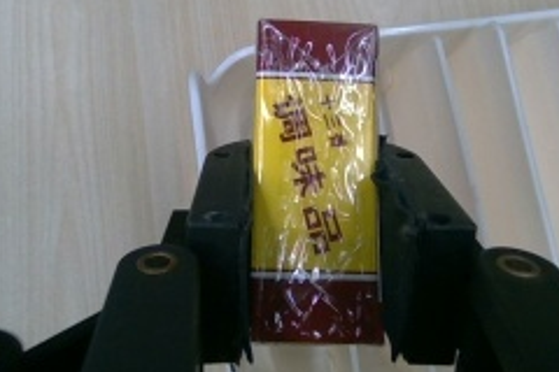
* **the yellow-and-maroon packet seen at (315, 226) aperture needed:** 22mm
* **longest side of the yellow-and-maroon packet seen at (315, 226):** 61mm
